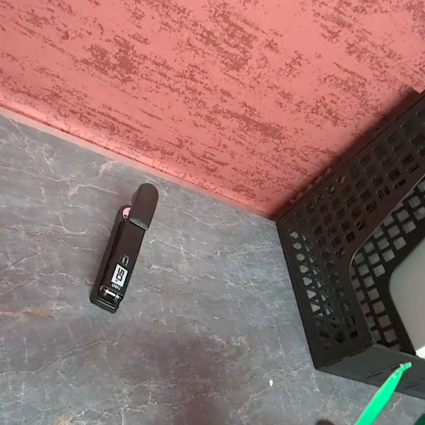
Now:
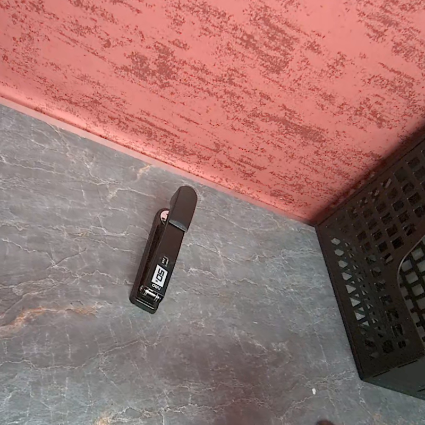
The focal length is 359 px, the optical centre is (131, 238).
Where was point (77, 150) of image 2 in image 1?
[37, 145]
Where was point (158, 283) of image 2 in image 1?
[118, 283]
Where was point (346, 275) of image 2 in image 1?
[304, 268]
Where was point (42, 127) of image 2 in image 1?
out of view
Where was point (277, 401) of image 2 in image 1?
[236, 394]
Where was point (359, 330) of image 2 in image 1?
[314, 321]
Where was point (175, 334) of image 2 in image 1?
[136, 333]
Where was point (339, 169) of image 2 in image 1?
[297, 165]
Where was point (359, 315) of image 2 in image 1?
[315, 306]
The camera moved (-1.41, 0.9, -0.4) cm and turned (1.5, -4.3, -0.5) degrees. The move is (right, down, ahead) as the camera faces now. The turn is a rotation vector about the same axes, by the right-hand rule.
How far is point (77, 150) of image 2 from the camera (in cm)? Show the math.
Match in image 1: (37, 145)
Lens distortion: small, but non-square pixels can throw off triangulation
Estimated depth ≈ 48.8 cm
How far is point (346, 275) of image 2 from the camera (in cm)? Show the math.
Match in image 1: (304, 268)
Lens distortion: small
Without the rotation = (304, 268) rotated by (-1.5, 4.3, 0.5) degrees = (339, 281)
Parallax in x = 339 − 346 = -7 px, too small to triangulate
Estimated depth ≈ 54.5 cm
